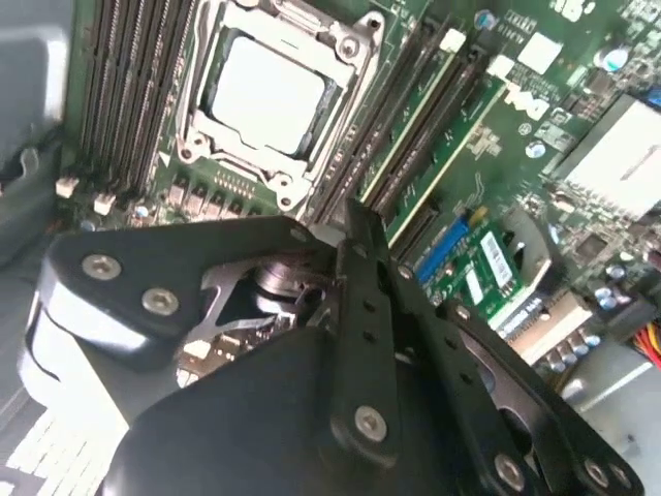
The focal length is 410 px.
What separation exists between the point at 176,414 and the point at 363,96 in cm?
15.8

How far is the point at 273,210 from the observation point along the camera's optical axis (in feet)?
0.73

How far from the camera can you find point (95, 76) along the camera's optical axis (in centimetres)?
19.0

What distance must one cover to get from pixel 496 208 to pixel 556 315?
0.08 meters

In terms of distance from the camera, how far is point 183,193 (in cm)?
21.7

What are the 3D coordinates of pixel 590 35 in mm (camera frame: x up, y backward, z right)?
(85, -163, 106)

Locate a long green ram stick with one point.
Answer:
(462, 148)

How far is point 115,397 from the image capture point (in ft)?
0.22

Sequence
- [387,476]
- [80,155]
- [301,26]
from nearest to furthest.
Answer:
[387,476] → [301,26] → [80,155]

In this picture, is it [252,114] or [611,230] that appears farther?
[611,230]

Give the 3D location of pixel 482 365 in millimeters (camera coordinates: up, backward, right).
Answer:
(-33, -111, 42)

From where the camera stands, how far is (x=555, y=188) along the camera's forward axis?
0.20 m

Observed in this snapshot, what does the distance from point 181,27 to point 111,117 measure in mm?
60

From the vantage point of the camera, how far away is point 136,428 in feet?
0.18

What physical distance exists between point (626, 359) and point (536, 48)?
0.18m

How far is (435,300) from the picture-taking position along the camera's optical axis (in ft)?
0.67

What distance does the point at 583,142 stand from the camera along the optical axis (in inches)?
7.21

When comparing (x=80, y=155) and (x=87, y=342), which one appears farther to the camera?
(x=80, y=155)
